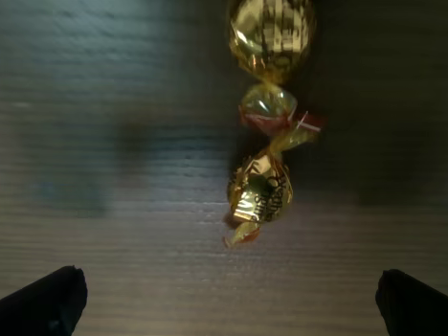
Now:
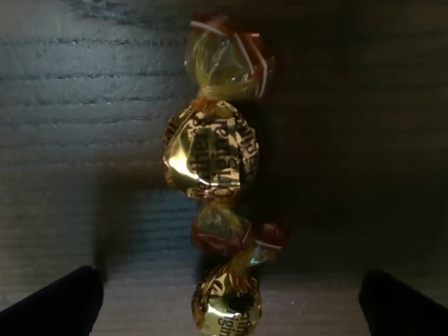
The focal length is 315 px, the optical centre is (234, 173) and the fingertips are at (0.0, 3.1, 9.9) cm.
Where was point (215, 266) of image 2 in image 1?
[253, 153]
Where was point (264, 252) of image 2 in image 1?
[304, 134]
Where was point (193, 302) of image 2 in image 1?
[229, 187]
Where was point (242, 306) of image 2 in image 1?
[277, 187]
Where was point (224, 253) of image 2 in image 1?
[267, 132]
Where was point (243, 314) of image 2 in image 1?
[278, 193]
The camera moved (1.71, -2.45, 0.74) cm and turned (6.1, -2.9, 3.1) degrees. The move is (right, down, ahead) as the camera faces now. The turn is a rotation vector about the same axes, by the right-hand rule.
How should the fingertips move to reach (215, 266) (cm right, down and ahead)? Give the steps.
Match in image 1: (253, 153)
Lens distortion: small
With the camera's turn undone = (253, 153) rotated by (-6.1, 2.9, -3.1) degrees = (269, 185)
Disparity in y = 185 - 266 = -81 px
Pixels from centre = 185 - 173 = 12 px
Depth = (focal length * move down - pixels from centre * move ahead) / disparity = (315 * (-2.45) - 12 * 0.74) / (-81) = (-771.75 - 8.88) / (-81) = -780.63 / (-81) = 9.6 cm
Right of the camera = (x - centre x) * depth / focal length = (215 - 234) * 9.6 / 315 = -0.6 cm
Down from the camera = (y - centre y) * depth / focal length = (266 - 173) * 9.6 / 315 = 2.8 cm
Offset = (right, down, depth) - fingertips = (-0.6, 2.8, 9.6) - (0.0, 3.1, 9.9) = (-0.6, -0.3, -0.3) cm
Between the fingers? yes
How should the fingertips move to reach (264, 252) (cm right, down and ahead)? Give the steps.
Match in image 1: (304, 134)
Lens distortion: small
With the camera's turn undone = (304, 134) rotated by (-6.1, 2.9, -3.1) degrees = (319, 163)
Disparity in y = 163 - 252 = -89 px
Pixels from centre = 163 - 173 = -10 px
Depth = (focal length * move down - pixels from centre * move ahead) / disparity = (315 * (-2.45) - (-10) * 0.74) / (-89) = (-771.75 - (-7.4)) / (-89) = -764.35 / (-89) = 8.6 cm
Right of the camera = (x - centre x) * depth / focal length = (264 - 234) * 8.6 / 315 = 0.8 cm
Down from the camera = (y - centre y) * depth / focal length = (252 - 173) * 8.6 / 315 = 2.2 cm
Offset = (right, down, depth) - fingertips = (0.8, 2.2, 8.6) - (0.0, 3.1, 9.9) = (0.8, -0.9, -1.3) cm
Between the fingers? maybe
